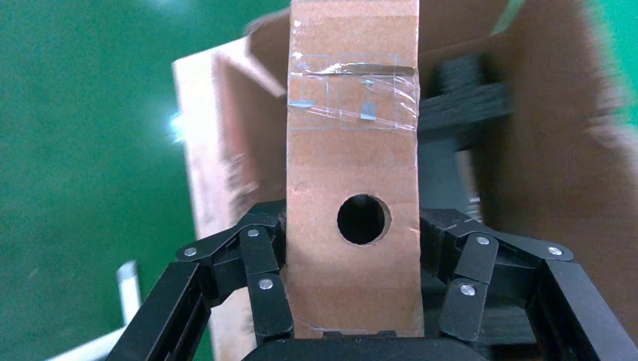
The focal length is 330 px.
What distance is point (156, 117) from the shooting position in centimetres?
51.2

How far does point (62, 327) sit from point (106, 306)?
93 millimetres

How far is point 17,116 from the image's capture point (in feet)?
1.866

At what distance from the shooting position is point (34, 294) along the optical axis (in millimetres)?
547

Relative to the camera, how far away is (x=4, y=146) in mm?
572

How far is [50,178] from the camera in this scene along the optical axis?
0.550m

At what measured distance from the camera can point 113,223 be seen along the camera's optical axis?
520mm

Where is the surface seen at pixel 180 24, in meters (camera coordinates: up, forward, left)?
(0.251, 0.509, 0.218)

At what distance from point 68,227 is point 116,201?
0.341 feet

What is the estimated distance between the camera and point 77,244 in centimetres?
53.2

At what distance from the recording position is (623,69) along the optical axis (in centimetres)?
38.2

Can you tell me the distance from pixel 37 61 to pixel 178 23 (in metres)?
0.277

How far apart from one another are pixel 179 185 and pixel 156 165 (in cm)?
5.2

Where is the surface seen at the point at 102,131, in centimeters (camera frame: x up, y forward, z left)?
(8.6, 53.2, 35.6)

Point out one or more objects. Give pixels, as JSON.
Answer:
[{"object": "large brown corrugated carton", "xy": [557, 150]}, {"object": "shiny clear tape", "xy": [354, 95]}]
